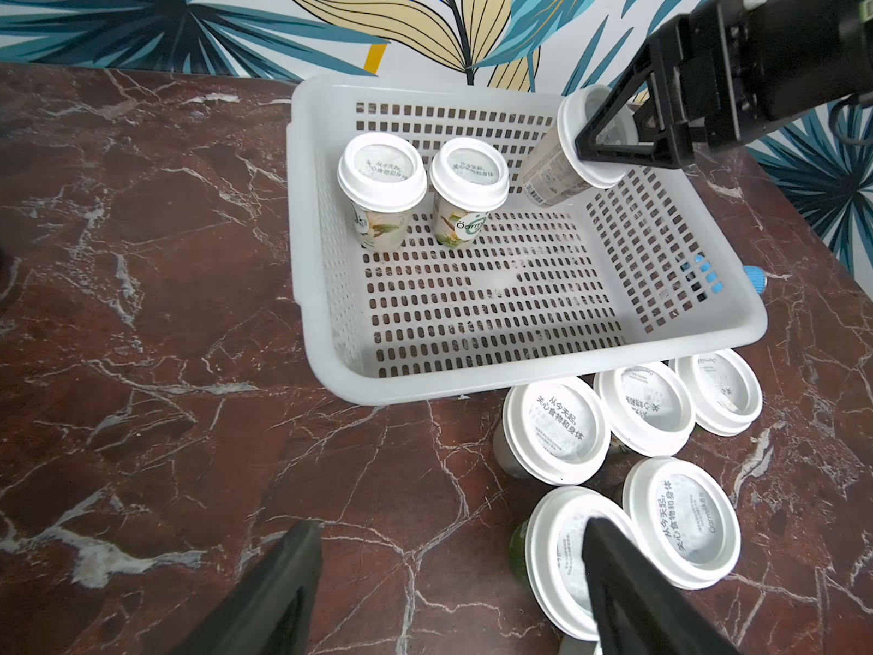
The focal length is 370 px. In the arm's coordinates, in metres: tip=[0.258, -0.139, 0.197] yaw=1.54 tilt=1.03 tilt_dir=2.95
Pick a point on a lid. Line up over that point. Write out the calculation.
Lid: at (468, 167)
Going straight down, the gripper lands at: (379, 552)
Gap right in the image ≈ 0.043 m
Gap up in the image ≈ 0.281 m
Image right, in the arm's axes = (cos(yaw), sin(yaw)) = (cos(1.54), sin(1.54)) = (0.031, 1.000)
Image up, in the arm's axes = (-sin(yaw), cos(yaw)) = (-1.000, 0.031)
Move = gap right × image right + gap up × image up = 0.043 × (0.031, 1.000) + 0.281 × (-1.000, 0.031) = (-0.280, 0.052) m
Target = tip + move = (0.258, -0.139) + (-0.280, 0.052) = (-0.022, -0.087) m
Distance to move = √((-0.280)² + 0.052²) = 0.285 m
Already lined up (within 0.02 m)? 0.285 ≥ 0.02, so no
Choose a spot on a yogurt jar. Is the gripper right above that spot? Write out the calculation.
Yogurt jar: at (381, 176)
Going straight down, the gripper lands at: (379, 552)
Gap right in the image ≈ -0.032 m
Gap up in the image ≈ 0.254 m
Image right, in the arm's axes = (cos(yaw), sin(yaw)) = (cos(1.54), sin(1.54)) = (0.031, 1.000)
Image up, in the arm's axes = (-sin(yaw), cos(yaw)) = (-1.000, 0.031)
Move = gap right × image right + gap up × image up = -0.032 × (0.031, 1.000) + 0.254 × (-1.000, 0.031) = (-0.255, -0.024) m
Target = tip + move = (0.258, -0.139) + (-0.255, -0.024) = (0.003, -0.163) m
Distance to move = √((-0.255)² + (-0.024)²) = 0.256 m
Lined up (within 0.02 m)? 0.256 ≥ 0.02, so no
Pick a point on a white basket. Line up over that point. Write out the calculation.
White basket: at (602, 283)
Going straight down, the gripper lands at: (379, 552)
Gap right in the image ≈ 0.220 m
Gap up in the image ≈ 0.243 m
Image right, in the arm's axes = (cos(yaw), sin(yaw)) = (cos(1.54), sin(1.54)) = (0.031, 1.000)
Image up, in the arm's axes = (-sin(yaw), cos(yaw)) = (-1.000, 0.031)
Move = gap right × image right + gap up × image up = 0.220 × (0.031, 1.000) + 0.243 × (-1.000, 0.031) = (-0.236, 0.228) m
Target = tip + move = (0.258, -0.139) + (-0.236, 0.228) = (0.022, 0.089) m
Distance to move = √((-0.236)² + 0.228²) = 0.328 m
Already lined up (within 0.02 m)? 0.328 ≥ 0.02, so no
